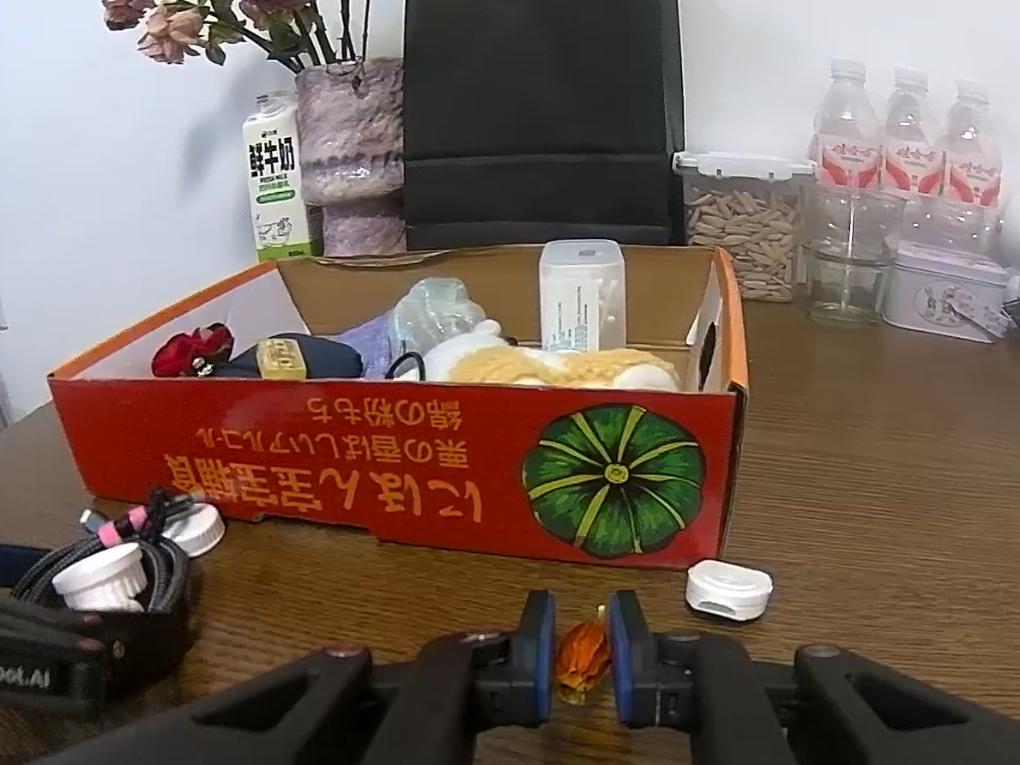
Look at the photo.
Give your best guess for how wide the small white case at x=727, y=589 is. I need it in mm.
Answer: 28
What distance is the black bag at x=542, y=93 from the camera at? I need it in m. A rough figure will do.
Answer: 0.49
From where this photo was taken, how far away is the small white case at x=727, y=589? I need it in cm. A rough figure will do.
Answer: 20
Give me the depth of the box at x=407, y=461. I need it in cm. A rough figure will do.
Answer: 22
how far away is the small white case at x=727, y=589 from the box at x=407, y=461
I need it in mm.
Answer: 116
